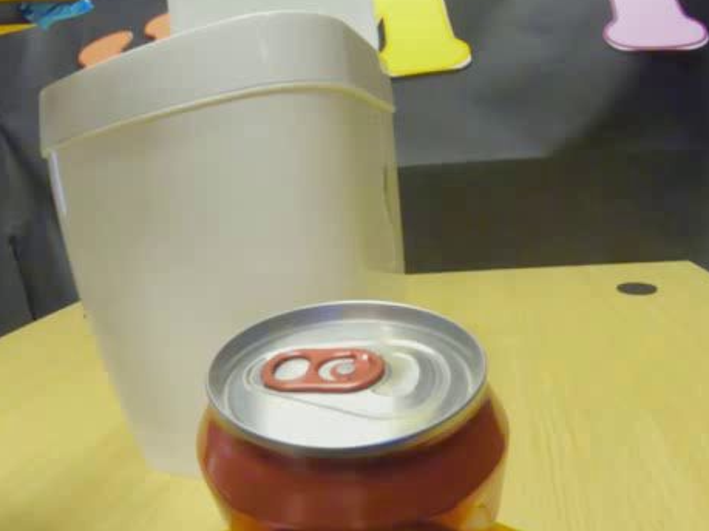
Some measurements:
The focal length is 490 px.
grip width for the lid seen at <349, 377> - 5.2 cm
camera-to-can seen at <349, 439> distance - 7.5 cm
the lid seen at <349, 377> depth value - 8.9 cm
